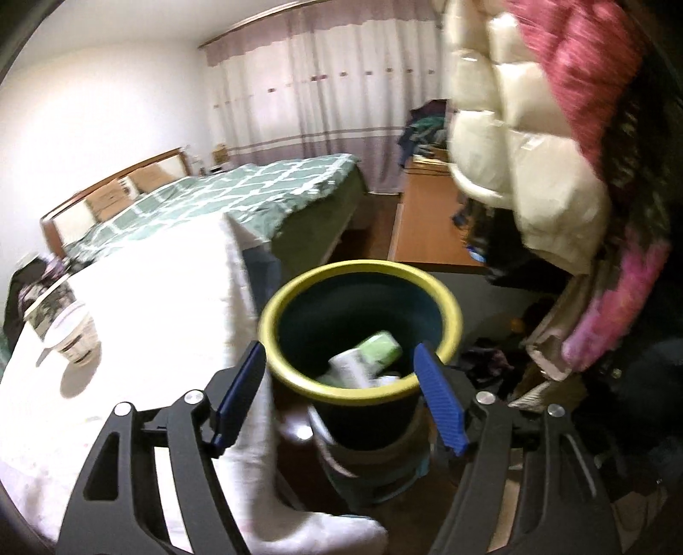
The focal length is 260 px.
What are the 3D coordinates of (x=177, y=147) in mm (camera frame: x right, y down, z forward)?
(-1953, -1590, 2438)

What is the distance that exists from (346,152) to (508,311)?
2.588 m

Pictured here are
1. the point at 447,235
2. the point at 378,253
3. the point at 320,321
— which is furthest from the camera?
the point at 378,253

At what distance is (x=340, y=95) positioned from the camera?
2340 millimetres

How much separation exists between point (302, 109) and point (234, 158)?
44.03 inches

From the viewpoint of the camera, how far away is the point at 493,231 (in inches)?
13.73

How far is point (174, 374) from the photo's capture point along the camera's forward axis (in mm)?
189

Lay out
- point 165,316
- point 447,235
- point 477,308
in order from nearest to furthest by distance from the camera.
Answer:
point 165,316 → point 477,308 → point 447,235

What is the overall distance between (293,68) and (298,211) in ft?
7.872

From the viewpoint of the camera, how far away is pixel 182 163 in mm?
2511

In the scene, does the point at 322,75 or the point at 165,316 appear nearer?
the point at 165,316

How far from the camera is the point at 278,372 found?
0.245 meters

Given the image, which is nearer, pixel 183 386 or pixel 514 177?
pixel 183 386

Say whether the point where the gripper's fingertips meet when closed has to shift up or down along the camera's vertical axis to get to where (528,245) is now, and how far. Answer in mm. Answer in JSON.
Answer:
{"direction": "up", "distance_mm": 72}

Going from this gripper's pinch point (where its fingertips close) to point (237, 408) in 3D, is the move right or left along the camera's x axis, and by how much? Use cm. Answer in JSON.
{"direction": "left", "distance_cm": 3.4}

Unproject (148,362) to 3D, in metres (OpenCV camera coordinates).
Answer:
(-0.189, 0.082, 0.201)

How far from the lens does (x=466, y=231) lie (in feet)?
2.035

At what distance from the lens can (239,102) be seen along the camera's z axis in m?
2.581

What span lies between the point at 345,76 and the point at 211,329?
297.6 cm

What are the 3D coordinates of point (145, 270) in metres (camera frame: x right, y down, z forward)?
(-0.341, -0.016, 0.372)

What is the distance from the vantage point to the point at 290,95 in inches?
96.38

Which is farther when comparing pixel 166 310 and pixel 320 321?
pixel 320 321

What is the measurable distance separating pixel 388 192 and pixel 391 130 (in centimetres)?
70.4

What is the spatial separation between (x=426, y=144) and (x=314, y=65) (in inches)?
66.55

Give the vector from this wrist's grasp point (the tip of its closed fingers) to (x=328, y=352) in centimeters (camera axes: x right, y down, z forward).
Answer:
(-1.9, 8.2, 28.9)

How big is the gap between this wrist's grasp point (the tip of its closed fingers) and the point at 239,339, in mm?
160

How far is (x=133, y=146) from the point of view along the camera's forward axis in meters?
1.863
